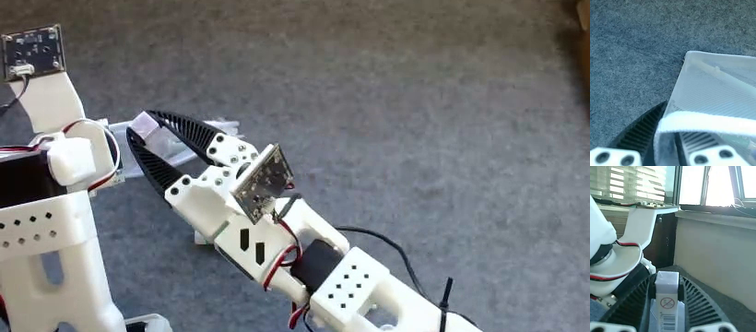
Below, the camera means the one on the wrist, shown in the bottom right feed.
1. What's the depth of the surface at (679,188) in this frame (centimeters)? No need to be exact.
Around 72cm
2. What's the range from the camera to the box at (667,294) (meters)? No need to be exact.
Around 0.12m
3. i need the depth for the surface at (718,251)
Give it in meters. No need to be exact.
Around 0.55m
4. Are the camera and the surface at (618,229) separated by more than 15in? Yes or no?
Yes
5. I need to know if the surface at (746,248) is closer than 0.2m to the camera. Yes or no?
No
